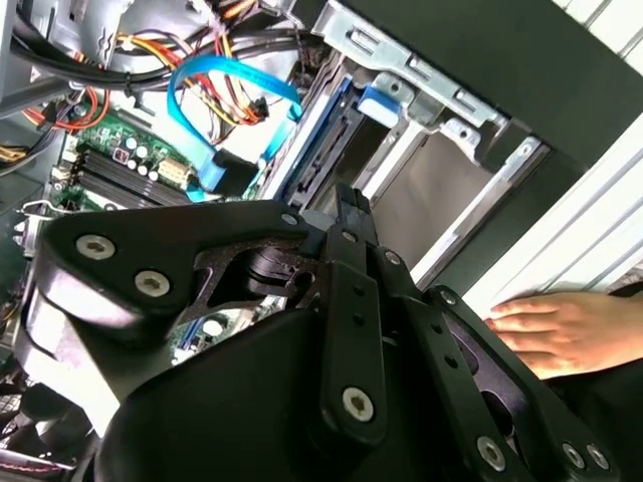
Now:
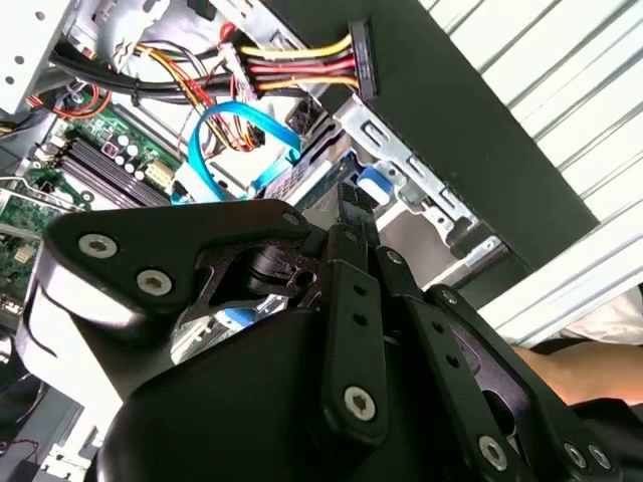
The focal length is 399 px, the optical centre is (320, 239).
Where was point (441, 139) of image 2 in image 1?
[441, 26]
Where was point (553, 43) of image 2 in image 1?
out of view
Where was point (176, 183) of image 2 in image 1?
[190, 176]
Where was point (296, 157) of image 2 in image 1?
[298, 113]
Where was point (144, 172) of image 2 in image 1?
[157, 171]
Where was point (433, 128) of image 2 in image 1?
[428, 14]
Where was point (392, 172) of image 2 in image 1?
[395, 87]
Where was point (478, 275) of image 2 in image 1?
[519, 190]
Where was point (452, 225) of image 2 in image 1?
[478, 137]
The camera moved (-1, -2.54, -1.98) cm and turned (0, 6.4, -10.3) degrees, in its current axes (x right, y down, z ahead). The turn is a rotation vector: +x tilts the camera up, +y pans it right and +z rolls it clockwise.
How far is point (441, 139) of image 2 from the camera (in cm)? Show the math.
Match in image 1: (441, 26)
Lens distortion: small
Corrected for the turn = (441, 26) rotated by (0, -6.4, 10.3) degrees = (429, 53)
Disparity in y = 53 - 139 = -86 px
Pixels from centre = 53 - 239 = -186 px
Depth = (focal length · move down - pixels from centre · move ahead) / disparity = (399 · (-2.54) - (-186) · (-1.98)) / (-86) = (-1013.46 - 368.28) / (-86) = -1381.74 / (-86) = 16.1 cm
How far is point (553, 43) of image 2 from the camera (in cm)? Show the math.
Match in image 1: out of view, so can't triangulate
Depth by eye ≈ 29.9 cm
